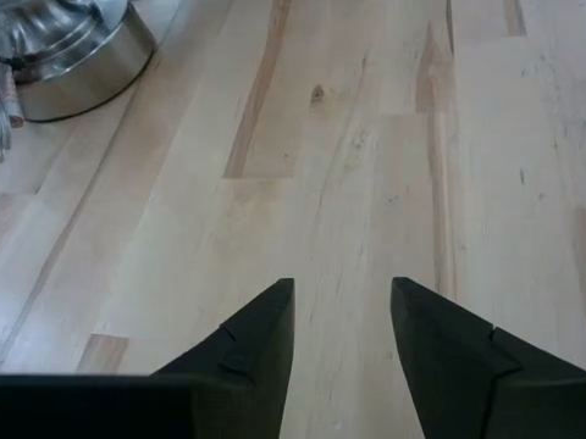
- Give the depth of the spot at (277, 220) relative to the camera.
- About 20.8 centimeters.
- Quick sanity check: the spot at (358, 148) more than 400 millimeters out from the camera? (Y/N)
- N.
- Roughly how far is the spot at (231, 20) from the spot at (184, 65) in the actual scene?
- About 5.9 centimeters.
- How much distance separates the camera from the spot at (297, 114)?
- About 24.9 centimeters.
